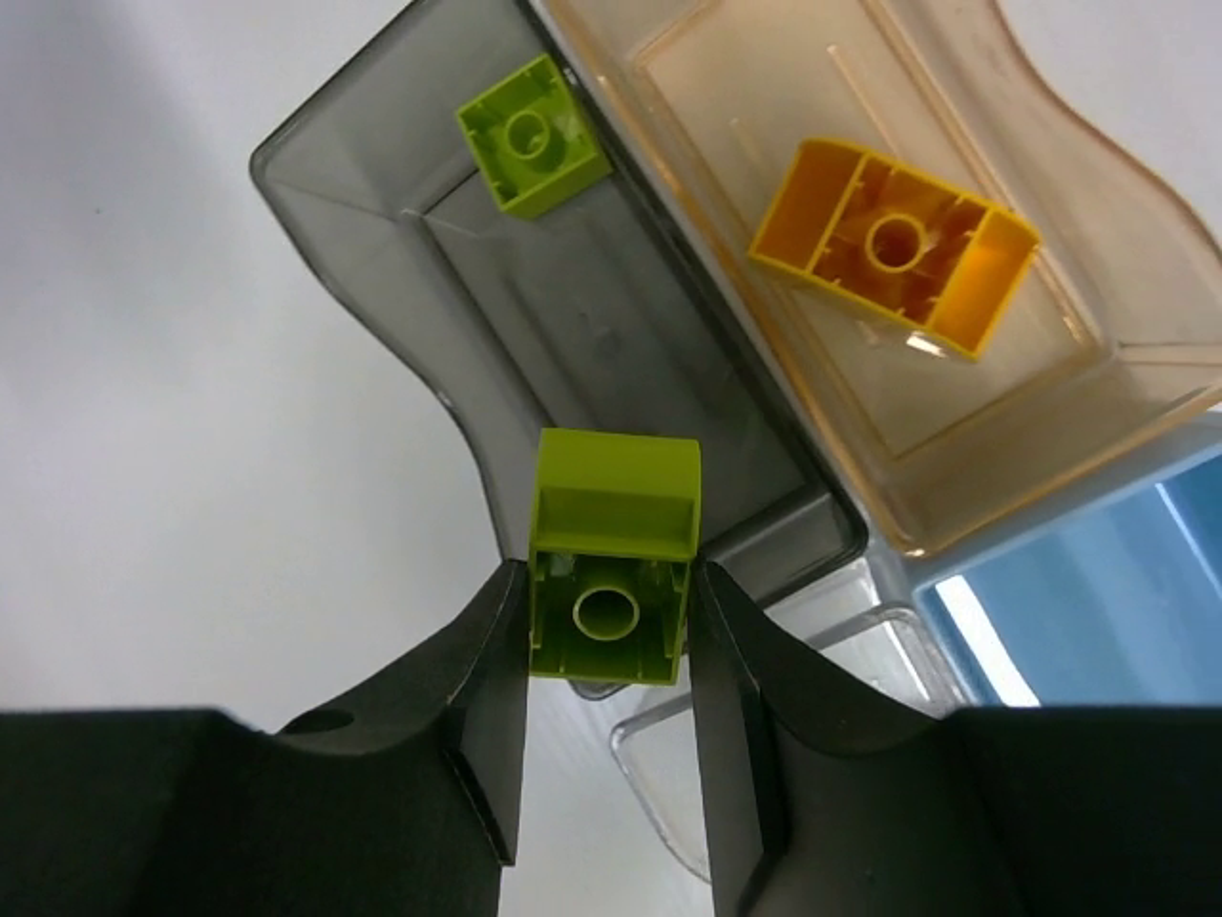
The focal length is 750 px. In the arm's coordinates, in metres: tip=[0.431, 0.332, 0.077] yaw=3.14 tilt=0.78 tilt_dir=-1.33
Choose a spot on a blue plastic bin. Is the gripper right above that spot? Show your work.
Blue plastic bin: at (1108, 574)
Going straight down, the gripper lands at: (610, 577)
Error right in the picture: about 0.122 m
Error up in the picture: about -0.015 m
Picture right, in the arm's axes = (cos(yaw), sin(yaw)) = (cos(3.14), sin(3.14)) = (-1.000, 0.002)
Picture up, in the arm's axes = (-sin(yaw), cos(yaw)) = (-0.002, -1.000)
Move = error right * picture right + error up * picture up = 0.122 * (-1.000, 0.002) + (-0.015) * (-0.002, -1.000) = (-0.122, 0.015) m
New position = tip + move = (0.431, 0.332) + (-0.122, 0.015) = (0.309, 0.347) m
Length of the move = sqrt((-0.122)^2 + 0.015^2) = 0.123 m
Lined up (within 0.02 m)? 0.123 >= 0.02, so no
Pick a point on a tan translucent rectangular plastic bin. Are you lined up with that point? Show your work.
Tan translucent rectangular plastic bin: at (726, 86)
Going straight down, the gripper lands at: (610, 577)
Error right in the picture: about 0.015 m
Error up in the picture: about 0.124 m
Picture right, in the arm's axes = (cos(yaw), sin(yaw)) = (cos(3.14), sin(3.14)) = (-1.000, 0.002)
Picture up, in the arm's axes = (-sin(yaw), cos(yaw)) = (-0.002, -1.000)
Move = error right * picture right + error up * picture up = 0.015 * (-1.000, 0.002) + 0.124 * (-0.002, -1.000) = (-0.015, -0.124) m
New position = tip + move = (0.431, 0.332) + (-0.015, -0.124) = (0.416, 0.208) m
Length of the move = sqrt((-0.015)^2 + (-0.124)^2) = 0.125 m
Lined up (within 0.02 m)? 0.125 >= 0.02, so no
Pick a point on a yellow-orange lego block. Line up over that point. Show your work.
Yellow-orange lego block: at (894, 239)
Going straight down, the gripper lands at: (610, 577)
Error right in the picture: about 0.057 m
Error up in the picture: about 0.071 m
Picture right, in the arm's axes = (cos(yaw), sin(yaw)) = (cos(3.14), sin(3.14)) = (-1.000, 0.002)
Picture up, in the arm's axes = (-sin(yaw), cos(yaw)) = (-0.002, -1.000)
Move = error right * picture right + error up * picture up = 0.057 * (-1.000, 0.002) + 0.071 * (-0.002, -1.000) = (-0.057, -0.071) m
New position = tip + move = (0.431, 0.332) + (-0.057, -0.071) = (0.374, 0.261) m
Length of the move = sqrt((-0.057)^2 + (-0.071)^2) = 0.091 m
Lined up before the move (within 0.02 m)? 0.091 >= 0.02, so no
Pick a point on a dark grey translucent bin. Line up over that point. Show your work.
Dark grey translucent bin: at (382, 211)
Going straight down, the gripper lands at: (610, 577)
Error right in the picture: about -0.093 m
Error up in the picture: about 0.094 m
Picture right, in the arm's axes = (cos(yaw), sin(yaw)) = (cos(3.14), sin(3.14)) = (-1.000, 0.002)
Picture up, in the arm's axes = (-sin(yaw), cos(yaw)) = (-0.002, -1.000)
Move = error right * picture right + error up * picture up = -0.093 * (-1.000, 0.002) + 0.094 * (-0.002, -1.000) = (0.093, -0.094) m
New position = tip + move = (0.431, 0.332) + (0.093, -0.094) = (0.524, 0.238) m
Length of the move = sqrt(0.093^2 + (-0.094)^2) = 0.132 m
Lined up before the move (within 0.02 m)? 0.132 >= 0.02, so no
